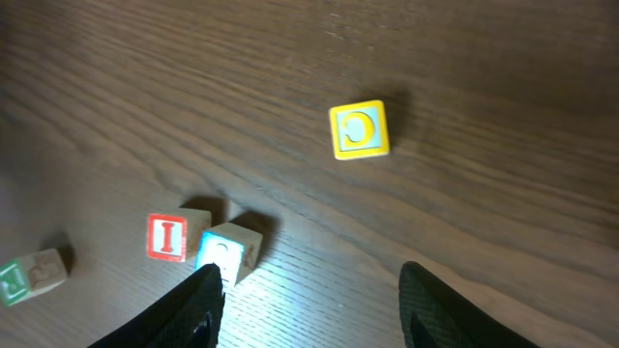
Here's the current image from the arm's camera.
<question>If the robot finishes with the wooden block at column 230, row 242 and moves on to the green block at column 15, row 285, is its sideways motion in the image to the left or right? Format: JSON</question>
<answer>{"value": "left"}</answer>
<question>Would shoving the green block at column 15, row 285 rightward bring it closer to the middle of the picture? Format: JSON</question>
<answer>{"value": "yes"}</answer>
